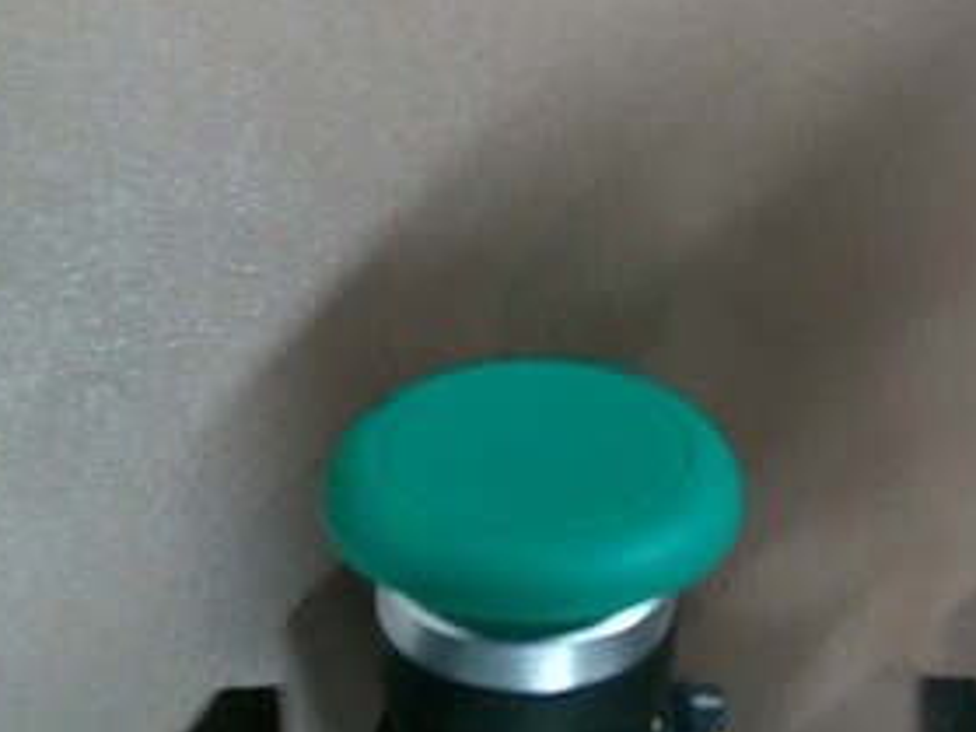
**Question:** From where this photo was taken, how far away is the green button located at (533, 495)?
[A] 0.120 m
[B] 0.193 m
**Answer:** A

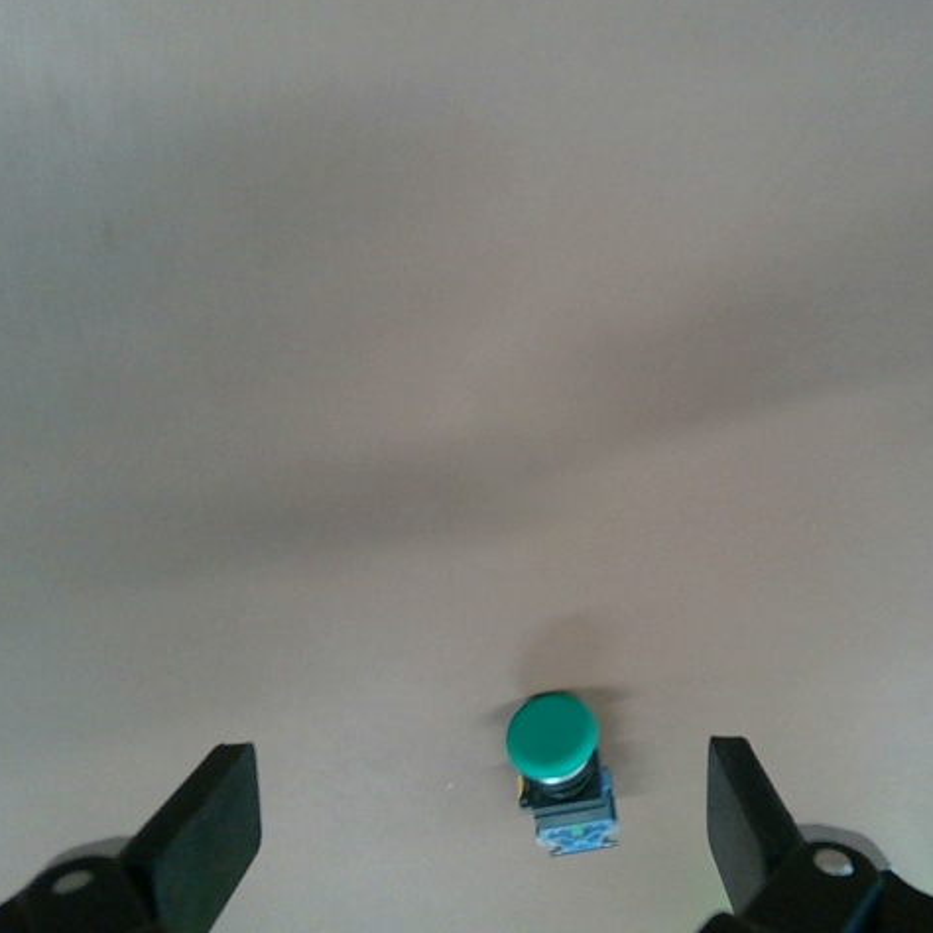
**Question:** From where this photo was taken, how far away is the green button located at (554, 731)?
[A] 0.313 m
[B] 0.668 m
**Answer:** A

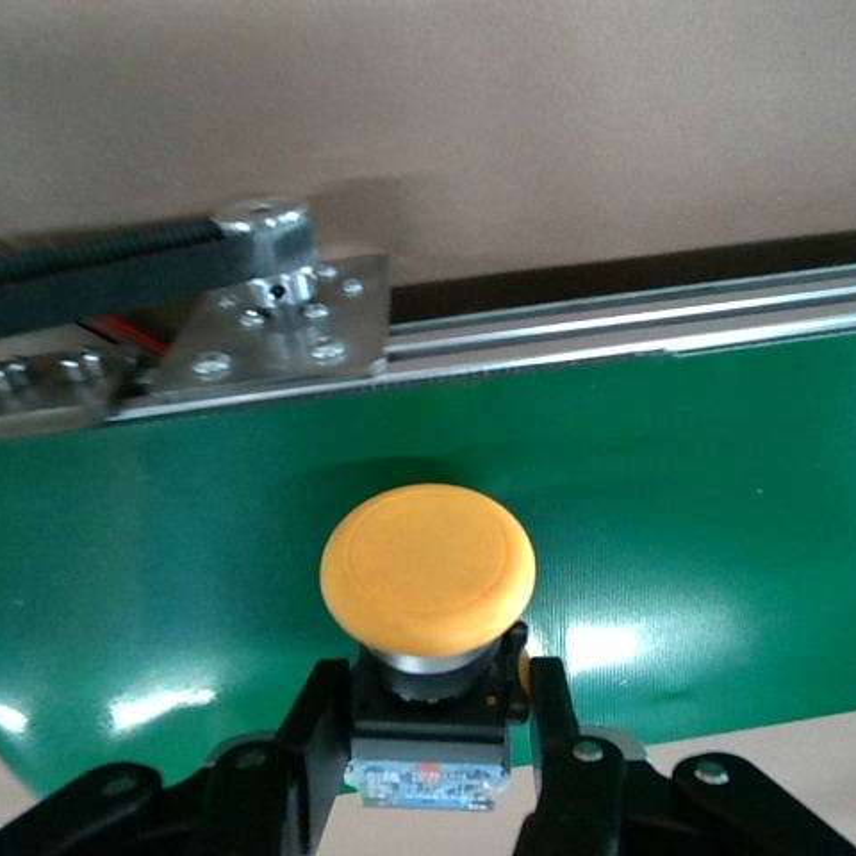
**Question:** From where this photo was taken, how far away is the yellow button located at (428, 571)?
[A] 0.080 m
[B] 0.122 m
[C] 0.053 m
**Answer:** B

